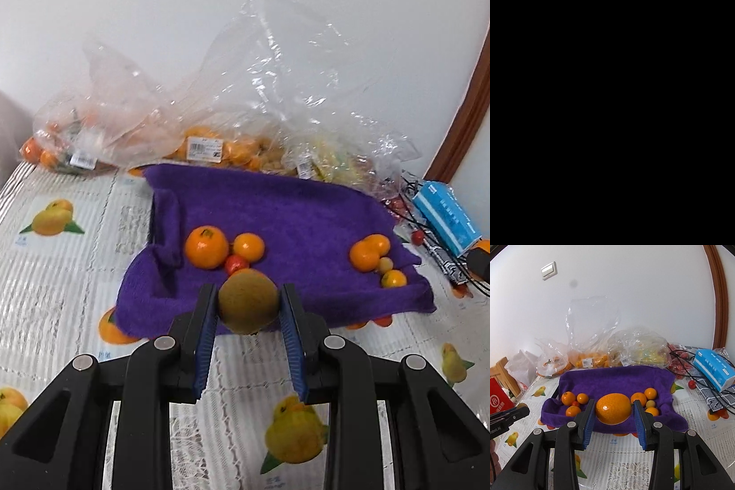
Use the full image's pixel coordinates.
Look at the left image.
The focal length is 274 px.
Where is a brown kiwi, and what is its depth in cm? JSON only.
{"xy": [247, 306], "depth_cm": 10.4}
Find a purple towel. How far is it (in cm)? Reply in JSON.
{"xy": [297, 206], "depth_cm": 40.2}
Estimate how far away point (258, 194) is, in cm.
38.7
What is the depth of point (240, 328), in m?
0.11
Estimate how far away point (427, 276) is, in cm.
36.5
